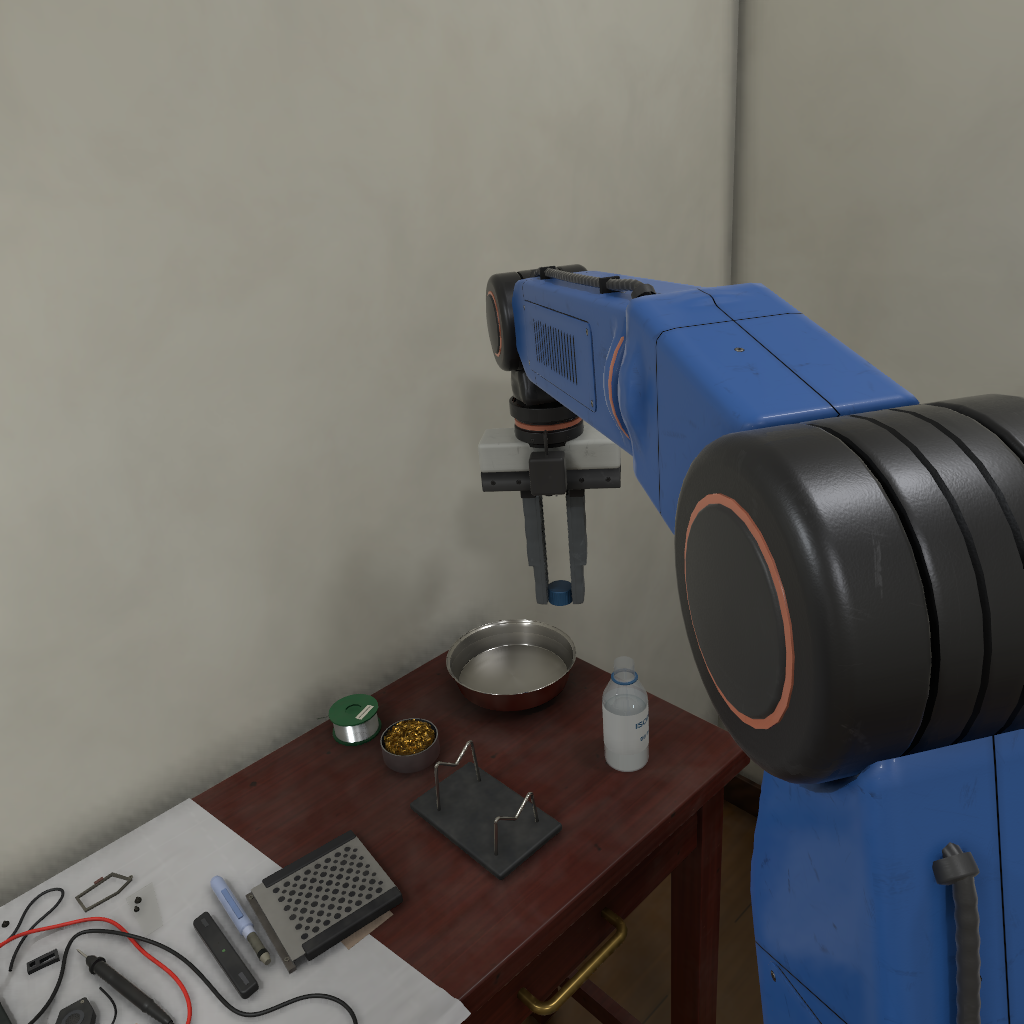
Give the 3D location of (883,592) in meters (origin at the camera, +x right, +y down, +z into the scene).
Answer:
(0.102, 0.022, 0.229)

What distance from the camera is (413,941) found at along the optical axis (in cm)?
67.4

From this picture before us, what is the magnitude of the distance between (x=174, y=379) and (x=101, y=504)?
128 millimetres

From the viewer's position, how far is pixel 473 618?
110.9cm

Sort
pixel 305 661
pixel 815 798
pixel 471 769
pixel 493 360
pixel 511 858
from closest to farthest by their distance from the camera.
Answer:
pixel 815 798, pixel 511 858, pixel 471 769, pixel 305 661, pixel 493 360

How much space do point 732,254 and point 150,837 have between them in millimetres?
1124

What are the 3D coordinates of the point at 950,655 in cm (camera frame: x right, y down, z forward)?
(12.3, 4.0, 23.3)

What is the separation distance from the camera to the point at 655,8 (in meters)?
1.06

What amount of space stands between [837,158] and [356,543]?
0.84 metres

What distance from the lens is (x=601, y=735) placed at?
882 millimetres

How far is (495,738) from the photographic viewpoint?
35.10 inches

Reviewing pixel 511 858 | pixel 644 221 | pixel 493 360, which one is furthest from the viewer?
pixel 644 221

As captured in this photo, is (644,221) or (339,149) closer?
(339,149)

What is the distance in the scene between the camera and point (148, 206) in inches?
27.59

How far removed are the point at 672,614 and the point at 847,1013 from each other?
1.20m

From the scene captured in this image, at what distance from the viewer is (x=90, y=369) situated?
0.70 m

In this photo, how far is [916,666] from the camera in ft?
0.76

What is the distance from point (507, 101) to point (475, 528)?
50.2 centimetres

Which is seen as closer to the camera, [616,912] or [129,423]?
[129,423]

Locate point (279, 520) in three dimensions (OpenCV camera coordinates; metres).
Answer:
(-0.242, 0.009, 0.865)

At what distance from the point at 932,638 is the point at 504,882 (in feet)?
1.89

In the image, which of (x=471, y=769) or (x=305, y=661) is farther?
(x=305, y=661)

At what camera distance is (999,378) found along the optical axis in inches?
43.14
